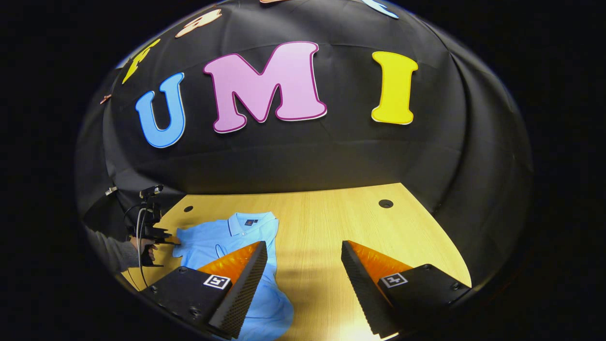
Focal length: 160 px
Query: Is the point at <243, 280> nearer to the camera than the point at <337, 272>, or the other way round?
Result: point at <243, 280>
Query: How much is the distance from the point at <349, 245> to the point at <357, 124>? (in cm) Number only.
Result: 42.5
Query: Checking: how far is the point at <357, 124> from my camera right now? (in cm) Number only.
Result: 45.0
Query: In terms of depth, which comes first from the camera: the point at <349, 245> or the point at <341, 291>?
Result: point at <349, 245>
